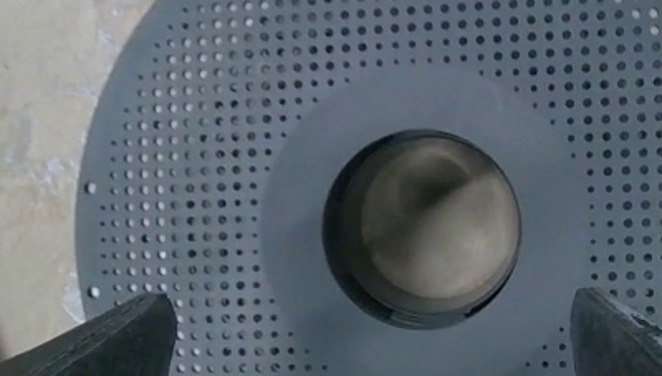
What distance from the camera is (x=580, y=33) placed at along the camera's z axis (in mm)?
183

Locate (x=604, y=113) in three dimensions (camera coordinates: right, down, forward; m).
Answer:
(0.073, -0.020, 0.181)

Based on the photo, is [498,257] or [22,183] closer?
[498,257]

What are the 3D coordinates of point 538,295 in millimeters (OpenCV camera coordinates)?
(56, 29, 185)

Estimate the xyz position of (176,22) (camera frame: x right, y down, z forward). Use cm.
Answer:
(-4.3, -4.7, 20.8)

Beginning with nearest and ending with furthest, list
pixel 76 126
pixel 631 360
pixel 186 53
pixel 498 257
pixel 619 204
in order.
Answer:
pixel 631 360 < pixel 619 204 < pixel 186 53 < pixel 498 257 < pixel 76 126

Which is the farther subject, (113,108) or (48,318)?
(48,318)

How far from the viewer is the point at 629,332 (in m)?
0.110

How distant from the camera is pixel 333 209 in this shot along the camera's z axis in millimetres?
209

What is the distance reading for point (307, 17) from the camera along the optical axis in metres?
0.200

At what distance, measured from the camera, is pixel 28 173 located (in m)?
0.292

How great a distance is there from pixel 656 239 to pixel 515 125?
1.87 inches

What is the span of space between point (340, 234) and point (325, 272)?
2.1cm

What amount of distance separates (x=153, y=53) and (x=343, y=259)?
0.267ft

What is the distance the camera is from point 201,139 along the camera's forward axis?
0.676 ft

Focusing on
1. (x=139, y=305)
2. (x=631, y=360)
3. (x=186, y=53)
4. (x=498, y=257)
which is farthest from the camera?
(x=498, y=257)

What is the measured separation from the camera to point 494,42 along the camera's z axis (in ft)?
0.617

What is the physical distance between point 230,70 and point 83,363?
0.112m

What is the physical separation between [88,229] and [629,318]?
0.153m

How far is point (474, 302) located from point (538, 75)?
7.3 cm

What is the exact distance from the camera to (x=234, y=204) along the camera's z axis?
0.204m

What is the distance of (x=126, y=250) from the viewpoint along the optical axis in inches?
8.27
